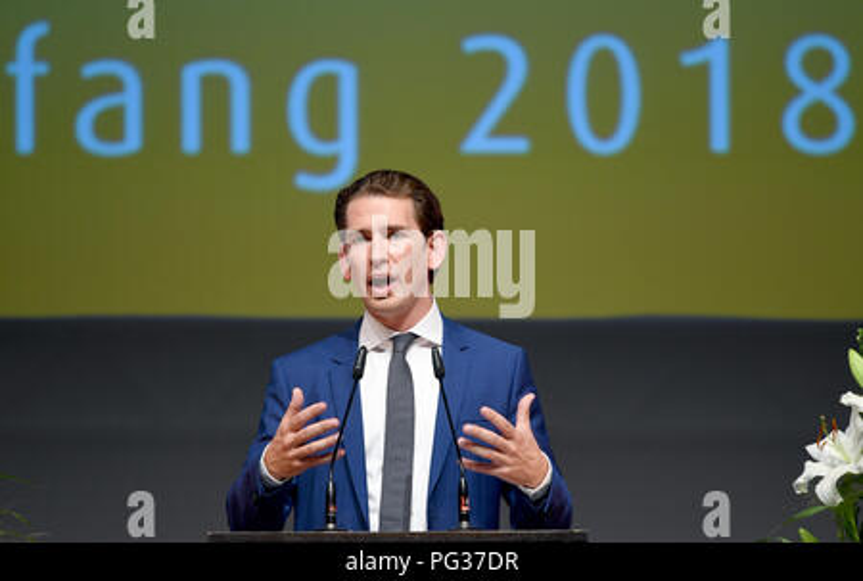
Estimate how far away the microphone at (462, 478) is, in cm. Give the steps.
Edge pixels: (437, 345), (467, 529)
Real size across the view ≈ 32.5 cm
Size in the image = √((467 - 437)² + (529 - 345)²) = 186 px
Focal length ≈ 2710 px
Distance = focal length · real size / size in the image = 2710 · 32.5 / 186 = 473.5 cm
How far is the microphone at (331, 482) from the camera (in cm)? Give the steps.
Edge pixels: (359, 348), (327, 530)
Real size across the view ≈ 32.3 cm
Size in the image = √((359 - 327)² + (530 - 348)²) = 185 px
Distance = focal length · real size / size in the image = 2710 · 32.3 / 185 = 473.2 cm
